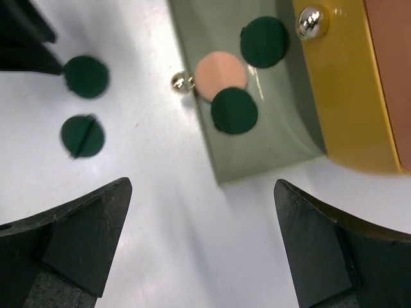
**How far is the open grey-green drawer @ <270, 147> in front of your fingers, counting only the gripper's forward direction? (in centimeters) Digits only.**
8.7

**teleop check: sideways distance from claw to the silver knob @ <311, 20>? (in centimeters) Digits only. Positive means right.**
7.3

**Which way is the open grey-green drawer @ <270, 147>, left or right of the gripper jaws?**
right

